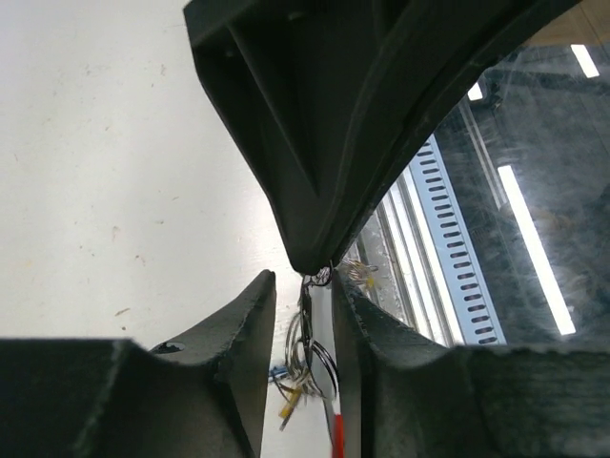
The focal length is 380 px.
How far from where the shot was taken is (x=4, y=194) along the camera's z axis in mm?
413

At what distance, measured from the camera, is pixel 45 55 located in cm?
46.9

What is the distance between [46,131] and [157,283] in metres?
0.239

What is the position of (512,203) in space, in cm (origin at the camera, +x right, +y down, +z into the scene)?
(22.0, -3.1, 39.4)

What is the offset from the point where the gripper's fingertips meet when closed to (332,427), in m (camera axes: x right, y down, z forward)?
(0.024, 0.155, 0.181)

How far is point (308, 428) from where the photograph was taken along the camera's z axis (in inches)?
13.14

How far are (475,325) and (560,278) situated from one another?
10.2 cm

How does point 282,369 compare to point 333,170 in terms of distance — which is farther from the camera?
point 282,369

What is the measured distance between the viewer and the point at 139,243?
39.1 centimetres

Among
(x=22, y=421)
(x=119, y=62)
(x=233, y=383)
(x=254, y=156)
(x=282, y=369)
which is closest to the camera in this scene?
(x=22, y=421)

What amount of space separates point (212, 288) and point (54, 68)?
354mm

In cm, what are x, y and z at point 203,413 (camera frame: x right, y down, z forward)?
(-1.5, 2.7, 5.6)

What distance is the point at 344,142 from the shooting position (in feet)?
0.301

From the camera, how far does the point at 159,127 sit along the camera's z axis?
0.433m

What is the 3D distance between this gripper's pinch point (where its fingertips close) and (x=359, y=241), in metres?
0.245

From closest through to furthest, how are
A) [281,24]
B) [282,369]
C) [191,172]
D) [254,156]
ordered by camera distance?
1. [281,24]
2. [254,156]
3. [282,369]
4. [191,172]

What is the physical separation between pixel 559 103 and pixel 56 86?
60.3cm

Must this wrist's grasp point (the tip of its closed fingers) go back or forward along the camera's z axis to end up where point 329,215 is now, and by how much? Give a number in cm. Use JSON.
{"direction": "back", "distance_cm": 4.4}

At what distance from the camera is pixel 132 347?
35 millimetres

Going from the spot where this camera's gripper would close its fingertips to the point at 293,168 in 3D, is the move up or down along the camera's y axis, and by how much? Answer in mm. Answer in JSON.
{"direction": "up", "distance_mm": 37}

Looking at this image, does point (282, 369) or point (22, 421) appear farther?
point (282, 369)

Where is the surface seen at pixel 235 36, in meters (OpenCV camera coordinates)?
(-0.017, -0.047, 0.088)

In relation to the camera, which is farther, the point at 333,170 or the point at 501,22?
the point at 333,170

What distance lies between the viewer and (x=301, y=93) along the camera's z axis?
0.320 feet

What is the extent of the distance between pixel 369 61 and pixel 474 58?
0.068ft

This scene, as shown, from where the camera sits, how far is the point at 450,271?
374 mm

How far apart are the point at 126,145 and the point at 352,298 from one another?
0.403 metres
